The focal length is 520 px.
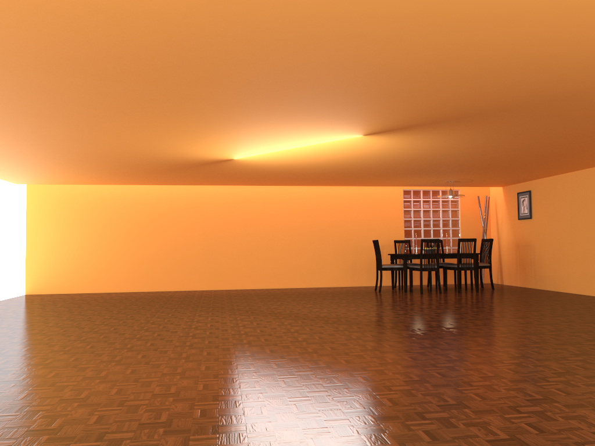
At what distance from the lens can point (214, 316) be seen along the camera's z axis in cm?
528

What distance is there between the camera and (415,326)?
4.47 meters

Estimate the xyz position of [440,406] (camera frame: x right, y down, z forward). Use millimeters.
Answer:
(623, 801, 2251)

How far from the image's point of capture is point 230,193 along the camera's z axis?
8771 mm

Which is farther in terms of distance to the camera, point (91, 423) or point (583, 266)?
point (583, 266)

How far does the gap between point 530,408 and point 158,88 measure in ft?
8.87

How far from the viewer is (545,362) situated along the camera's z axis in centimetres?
307

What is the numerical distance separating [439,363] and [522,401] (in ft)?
2.53

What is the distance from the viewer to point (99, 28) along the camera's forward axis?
7.75 feet

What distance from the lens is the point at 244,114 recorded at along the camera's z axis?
3917 mm

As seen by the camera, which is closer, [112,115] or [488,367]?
[488,367]

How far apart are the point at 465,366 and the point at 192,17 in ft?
7.76

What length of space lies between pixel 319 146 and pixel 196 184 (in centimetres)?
355

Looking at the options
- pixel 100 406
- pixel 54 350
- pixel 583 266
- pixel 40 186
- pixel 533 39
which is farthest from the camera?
pixel 40 186

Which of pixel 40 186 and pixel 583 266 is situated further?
pixel 40 186

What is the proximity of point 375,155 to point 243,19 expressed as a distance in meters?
3.63

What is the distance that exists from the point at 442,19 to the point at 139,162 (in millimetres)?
4498

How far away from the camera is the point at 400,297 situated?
700cm

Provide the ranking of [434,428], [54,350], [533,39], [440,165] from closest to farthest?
[434,428], [533,39], [54,350], [440,165]

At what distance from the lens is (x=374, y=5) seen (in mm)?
2167

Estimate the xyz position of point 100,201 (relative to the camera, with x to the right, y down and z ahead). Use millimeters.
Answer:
(-3224, -357, 8446)

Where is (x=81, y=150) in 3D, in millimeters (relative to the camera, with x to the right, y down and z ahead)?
(-2196, -740, 5228)

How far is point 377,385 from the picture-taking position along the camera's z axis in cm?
260
